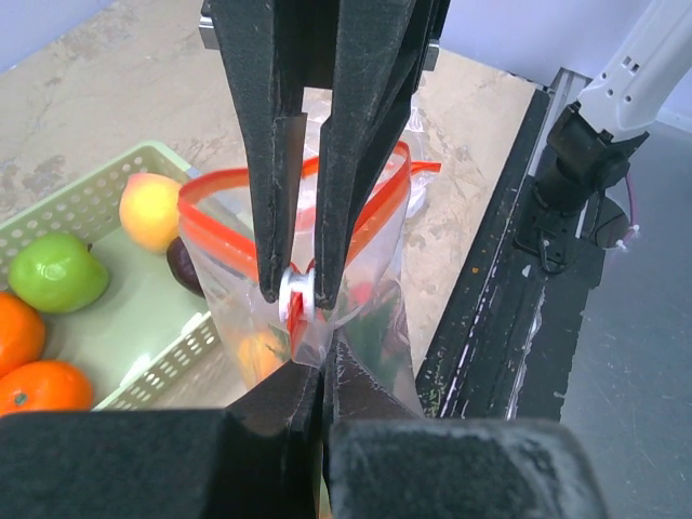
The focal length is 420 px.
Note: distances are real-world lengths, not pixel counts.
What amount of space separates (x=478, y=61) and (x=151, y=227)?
2.079ft

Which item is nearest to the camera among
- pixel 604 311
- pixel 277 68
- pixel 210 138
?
pixel 277 68

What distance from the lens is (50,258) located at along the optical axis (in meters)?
0.381

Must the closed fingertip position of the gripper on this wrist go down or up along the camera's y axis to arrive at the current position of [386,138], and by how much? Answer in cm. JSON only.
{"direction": "up", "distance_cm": 6.5}

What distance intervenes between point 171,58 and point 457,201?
1.603ft

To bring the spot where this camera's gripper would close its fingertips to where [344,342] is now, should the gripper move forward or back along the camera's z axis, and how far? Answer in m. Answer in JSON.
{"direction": "back", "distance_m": 0.023}

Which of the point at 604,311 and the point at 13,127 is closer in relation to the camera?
the point at 604,311

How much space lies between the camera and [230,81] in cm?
9.2

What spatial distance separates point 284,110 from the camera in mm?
98

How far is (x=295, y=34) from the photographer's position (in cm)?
9.9

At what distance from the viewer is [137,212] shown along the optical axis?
0.414 meters

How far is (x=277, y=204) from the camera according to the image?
10.3 centimetres

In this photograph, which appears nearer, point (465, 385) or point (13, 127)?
point (465, 385)

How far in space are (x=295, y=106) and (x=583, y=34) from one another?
0.732 metres

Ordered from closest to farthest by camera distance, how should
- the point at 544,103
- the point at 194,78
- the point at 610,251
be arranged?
the point at 610,251
the point at 194,78
the point at 544,103

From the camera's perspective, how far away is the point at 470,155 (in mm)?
599

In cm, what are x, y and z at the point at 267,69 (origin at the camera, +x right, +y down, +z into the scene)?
(-1.8, -4.2, 9.0)

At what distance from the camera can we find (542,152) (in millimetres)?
613

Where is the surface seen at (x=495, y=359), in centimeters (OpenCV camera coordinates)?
(15.4, 10.2, 44.7)

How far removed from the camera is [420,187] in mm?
520

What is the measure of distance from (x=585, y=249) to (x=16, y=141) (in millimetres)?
741

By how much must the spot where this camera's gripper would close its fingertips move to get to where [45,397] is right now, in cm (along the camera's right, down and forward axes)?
(-24.1, 8.4, 19.0)

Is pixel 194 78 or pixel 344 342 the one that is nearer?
pixel 344 342

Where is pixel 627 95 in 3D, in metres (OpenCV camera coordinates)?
(0.259, -0.157, 0.389)

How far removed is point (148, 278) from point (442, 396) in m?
0.336

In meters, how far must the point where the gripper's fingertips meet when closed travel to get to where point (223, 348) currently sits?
0.311

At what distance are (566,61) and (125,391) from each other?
0.776 meters
